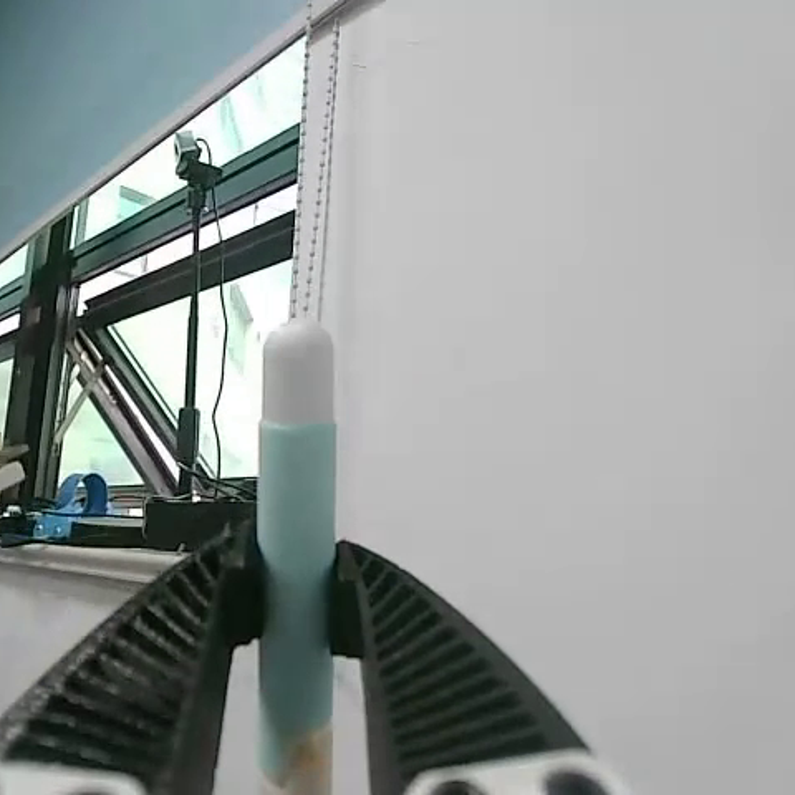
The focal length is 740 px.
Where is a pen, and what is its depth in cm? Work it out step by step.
Pixel: (295, 481)
Edges: (262, 556), (335, 556)
Apparent size = 335 - 262 = 73 px
Real size: about 1.2 cm
Depth = focal length * real size / apparent size = 740 * 1.2 / 73 = 12.2 cm
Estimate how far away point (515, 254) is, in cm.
53.5
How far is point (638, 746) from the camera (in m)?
0.44
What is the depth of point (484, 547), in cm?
52.9
